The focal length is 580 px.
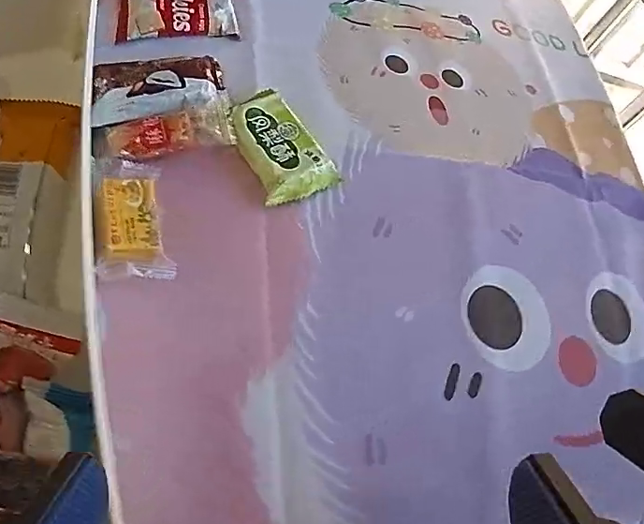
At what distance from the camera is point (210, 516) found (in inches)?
9.70

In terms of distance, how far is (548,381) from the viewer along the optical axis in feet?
1.07

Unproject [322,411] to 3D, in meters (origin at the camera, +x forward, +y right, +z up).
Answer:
(0.283, 0.000, -0.074)

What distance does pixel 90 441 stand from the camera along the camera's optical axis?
210mm

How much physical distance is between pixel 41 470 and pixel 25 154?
0.17 m

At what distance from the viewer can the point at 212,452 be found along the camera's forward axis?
25.9cm

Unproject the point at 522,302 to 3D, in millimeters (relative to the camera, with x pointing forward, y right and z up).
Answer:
(345, 126, -24)

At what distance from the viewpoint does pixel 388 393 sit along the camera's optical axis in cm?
29.6

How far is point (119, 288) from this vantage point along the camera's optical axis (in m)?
0.28

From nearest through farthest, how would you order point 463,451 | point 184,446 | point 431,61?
1. point 184,446
2. point 463,451
3. point 431,61

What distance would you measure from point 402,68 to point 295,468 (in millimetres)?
283

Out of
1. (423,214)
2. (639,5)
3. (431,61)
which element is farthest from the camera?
(639,5)

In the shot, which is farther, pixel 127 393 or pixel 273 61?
pixel 273 61

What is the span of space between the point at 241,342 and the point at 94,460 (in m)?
0.18

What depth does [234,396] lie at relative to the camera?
0.897ft

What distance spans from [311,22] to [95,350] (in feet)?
1.00

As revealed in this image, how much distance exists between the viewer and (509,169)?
1.276 feet

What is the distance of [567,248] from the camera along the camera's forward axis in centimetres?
37.5

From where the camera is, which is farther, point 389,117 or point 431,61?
point 431,61

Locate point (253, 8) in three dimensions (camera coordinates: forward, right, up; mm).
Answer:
(386, -48, 183)

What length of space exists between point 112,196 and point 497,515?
266mm

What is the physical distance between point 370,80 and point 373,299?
0.531 feet
